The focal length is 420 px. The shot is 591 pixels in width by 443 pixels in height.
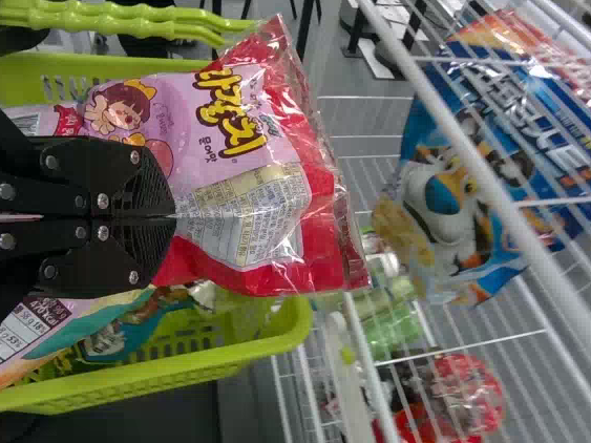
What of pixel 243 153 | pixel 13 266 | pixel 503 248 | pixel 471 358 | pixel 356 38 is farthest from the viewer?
pixel 356 38

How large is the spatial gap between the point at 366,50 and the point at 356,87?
37.5 centimetres

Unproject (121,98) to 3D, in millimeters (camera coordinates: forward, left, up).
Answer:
(227, 95, 67)

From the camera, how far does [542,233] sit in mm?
381

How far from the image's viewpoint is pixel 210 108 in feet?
0.721

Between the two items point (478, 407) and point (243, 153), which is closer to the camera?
point (243, 153)

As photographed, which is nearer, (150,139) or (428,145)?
(150,139)

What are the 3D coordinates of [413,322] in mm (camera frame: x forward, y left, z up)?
(736, -211, -182)

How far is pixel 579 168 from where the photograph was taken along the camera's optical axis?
14.33 inches

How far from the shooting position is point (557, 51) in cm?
42.3

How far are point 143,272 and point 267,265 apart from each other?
0.212ft

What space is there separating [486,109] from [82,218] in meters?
0.421

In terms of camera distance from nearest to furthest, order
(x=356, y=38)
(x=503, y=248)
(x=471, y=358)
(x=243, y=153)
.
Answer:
(x=243, y=153) → (x=503, y=248) → (x=471, y=358) → (x=356, y=38)

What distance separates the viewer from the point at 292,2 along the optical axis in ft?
7.587

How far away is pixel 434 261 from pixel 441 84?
205 mm

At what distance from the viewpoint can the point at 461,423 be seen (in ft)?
1.634

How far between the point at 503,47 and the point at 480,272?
0.813 feet

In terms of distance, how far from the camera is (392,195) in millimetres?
535

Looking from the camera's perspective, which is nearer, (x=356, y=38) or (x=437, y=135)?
(x=437, y=135)

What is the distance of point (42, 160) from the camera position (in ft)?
0.355

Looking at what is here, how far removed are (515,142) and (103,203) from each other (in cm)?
39.0

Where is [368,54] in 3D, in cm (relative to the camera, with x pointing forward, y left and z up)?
(230.3, -41.5, 95.0)

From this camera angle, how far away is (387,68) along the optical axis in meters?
2.232
